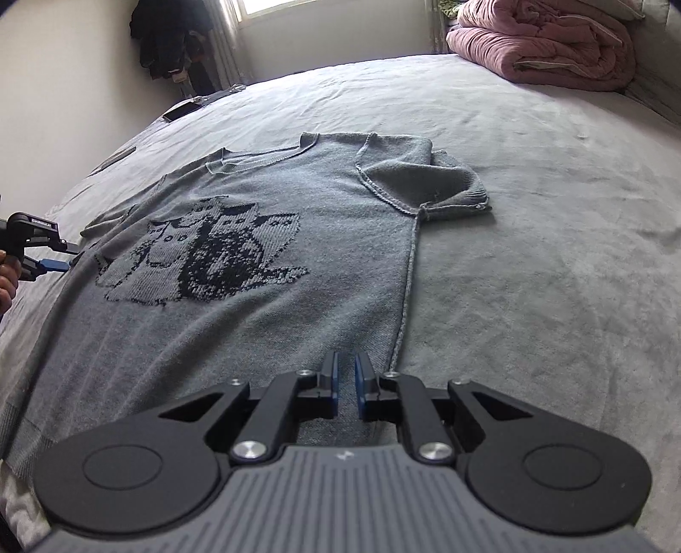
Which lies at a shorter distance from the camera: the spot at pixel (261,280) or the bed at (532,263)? The bed at (532,263)
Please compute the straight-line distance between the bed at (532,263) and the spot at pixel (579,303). 49 mm
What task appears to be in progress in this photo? Folding a garment.
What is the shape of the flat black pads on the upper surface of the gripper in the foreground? The flat black pads are round.
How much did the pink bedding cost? The price of the pink bedding cannot be determined from the photo.
